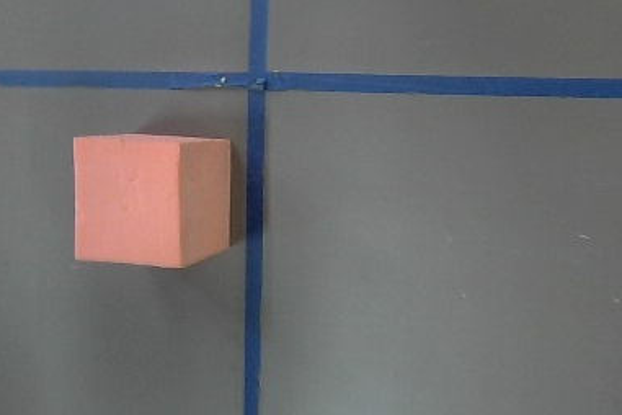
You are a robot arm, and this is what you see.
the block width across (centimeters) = 7.8
